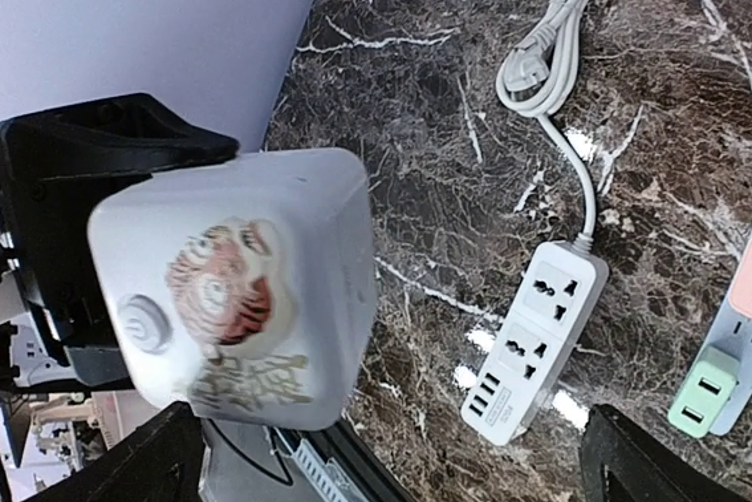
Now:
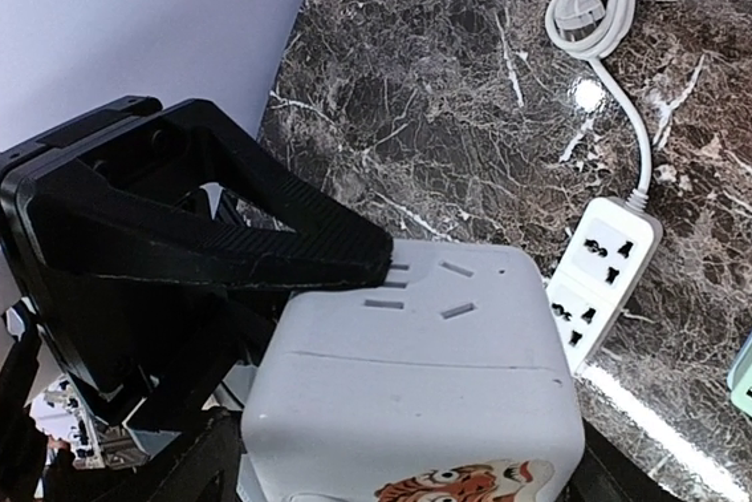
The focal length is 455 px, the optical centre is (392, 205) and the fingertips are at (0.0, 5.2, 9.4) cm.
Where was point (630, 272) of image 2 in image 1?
[576, 309]
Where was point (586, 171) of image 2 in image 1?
[538, 220]
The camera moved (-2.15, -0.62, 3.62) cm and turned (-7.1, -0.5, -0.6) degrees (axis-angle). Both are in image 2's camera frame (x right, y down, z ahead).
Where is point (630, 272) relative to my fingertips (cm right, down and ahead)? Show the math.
In image 1: (576, 309)
Lens distortion: too large to triangulate
Depth ≈ 25.1 cm
Right of the camera ≈ 14.6 cm
Down from the camera ≈ 4.1 cm
From the fingertips = (right, down, depth) - fingertips = (14.6, 4.1, 25.1) - (0.0, 5.2, 9.4) = (14.6, -1.1, 15.7) cm
Between the fingers? no
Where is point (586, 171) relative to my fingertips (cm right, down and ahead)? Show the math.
In image 1: (538, 220)
Lens distortion: too large to triangulate
Depth ≈ 30.1 cm
Right of the camera ≈ 13.7 cm
Down from the camera ≈ -2.4 cm
From the fingertips = (right, down, depth) - fingertips = (13.7, -2.4, 30.1) - (0.0, 5.2, 9.4) = (13.7, -7.6, 20.7) cm
Between the fingers? no
